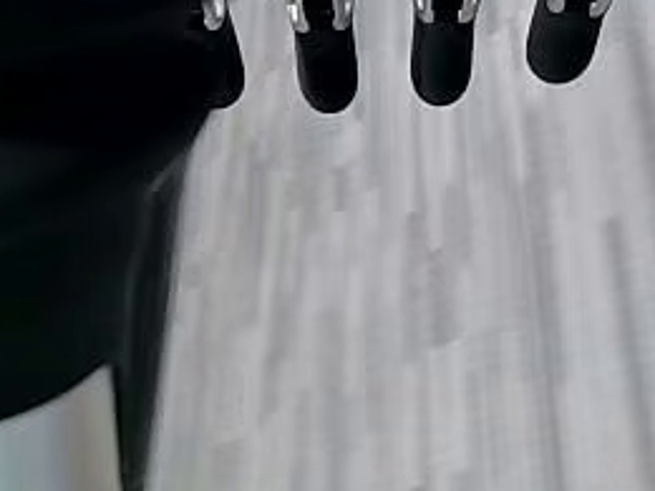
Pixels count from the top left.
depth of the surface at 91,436 8.5 cm
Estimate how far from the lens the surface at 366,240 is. 107.6 cm
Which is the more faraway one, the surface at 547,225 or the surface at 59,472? The surface at 547,225
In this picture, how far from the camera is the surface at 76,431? 8.2 cm
